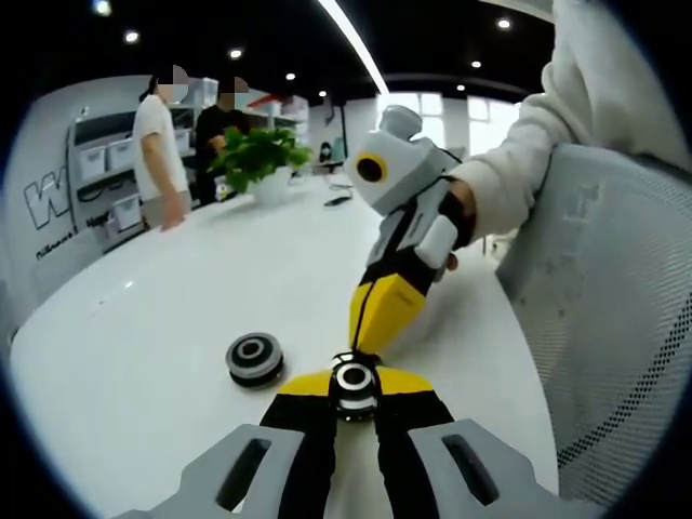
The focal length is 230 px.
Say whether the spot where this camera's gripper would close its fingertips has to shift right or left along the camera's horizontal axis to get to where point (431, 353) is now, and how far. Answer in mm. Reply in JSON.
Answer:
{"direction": "right", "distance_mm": 57}

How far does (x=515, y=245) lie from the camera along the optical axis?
0.757ft

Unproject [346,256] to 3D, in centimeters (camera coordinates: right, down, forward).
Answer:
(-0.6, -1.1, 31.6)

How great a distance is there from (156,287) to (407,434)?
38.5 cm

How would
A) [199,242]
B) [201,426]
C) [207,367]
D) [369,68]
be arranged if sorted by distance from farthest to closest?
[369,68] > [199,242] > [207,367] > [201,426]

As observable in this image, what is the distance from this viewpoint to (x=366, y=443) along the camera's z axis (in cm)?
9.7

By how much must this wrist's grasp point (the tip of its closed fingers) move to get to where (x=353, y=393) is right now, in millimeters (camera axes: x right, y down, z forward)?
(-2, 13, -3)

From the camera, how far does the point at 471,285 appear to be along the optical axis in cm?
22.7

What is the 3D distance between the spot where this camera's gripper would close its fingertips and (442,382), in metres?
0.062

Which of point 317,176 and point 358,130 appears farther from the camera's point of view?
point 358,130

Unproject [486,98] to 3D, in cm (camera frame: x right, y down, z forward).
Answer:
(295.1, -362.5, 336.1)

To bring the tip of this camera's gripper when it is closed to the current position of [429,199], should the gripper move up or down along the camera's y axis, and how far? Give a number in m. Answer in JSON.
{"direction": "up", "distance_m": 0.107}

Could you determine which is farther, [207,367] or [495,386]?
[207,367]

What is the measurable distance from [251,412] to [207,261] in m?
0.308

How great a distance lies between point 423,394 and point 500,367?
0.099 m

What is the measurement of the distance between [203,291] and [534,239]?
40.9 centimetres

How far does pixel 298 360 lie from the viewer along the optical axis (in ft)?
0.512

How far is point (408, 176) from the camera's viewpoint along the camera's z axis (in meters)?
0.165

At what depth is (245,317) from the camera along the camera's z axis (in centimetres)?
20.3

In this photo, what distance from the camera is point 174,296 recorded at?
0.780ft

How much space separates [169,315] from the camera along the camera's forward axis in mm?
203

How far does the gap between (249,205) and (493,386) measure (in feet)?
2.916

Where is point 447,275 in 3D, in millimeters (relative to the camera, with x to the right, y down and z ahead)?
(113, 12, 252)

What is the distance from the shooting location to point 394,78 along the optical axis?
3.362m

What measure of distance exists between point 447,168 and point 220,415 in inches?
9.95

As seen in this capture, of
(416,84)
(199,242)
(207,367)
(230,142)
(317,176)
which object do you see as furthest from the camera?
(416,84)

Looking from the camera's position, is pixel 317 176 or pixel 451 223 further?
pixel 317 176
